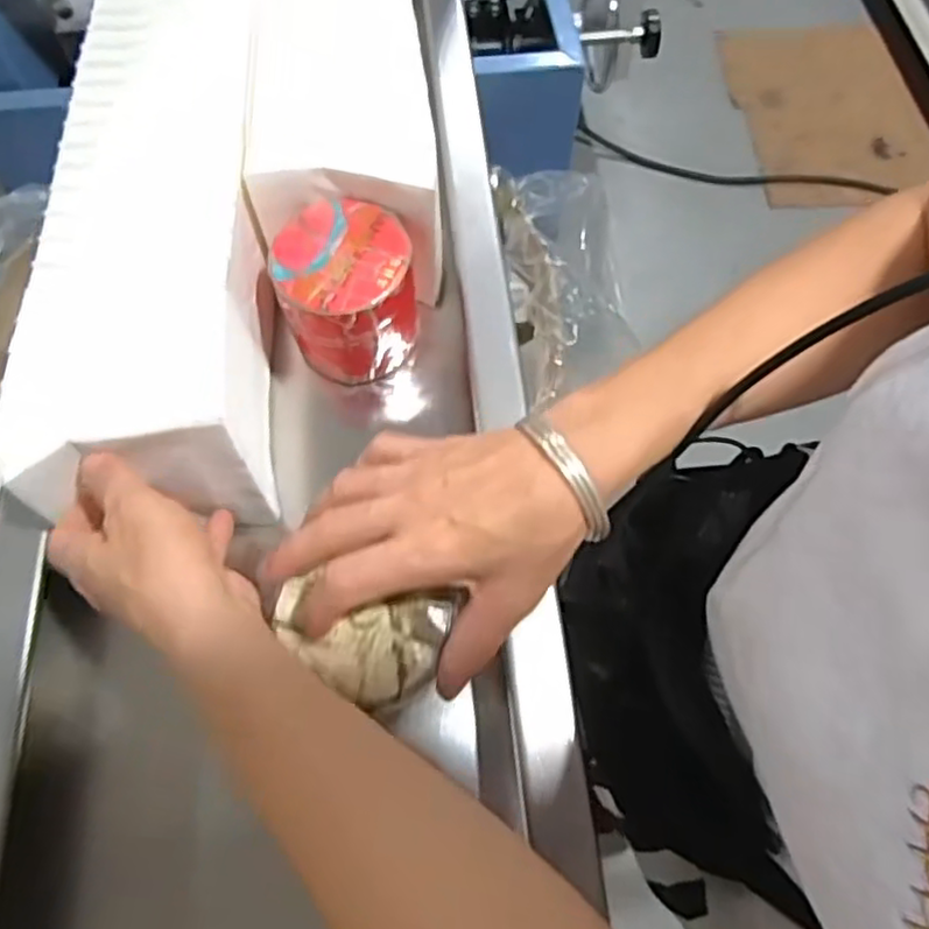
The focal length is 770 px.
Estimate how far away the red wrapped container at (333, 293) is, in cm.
50.3
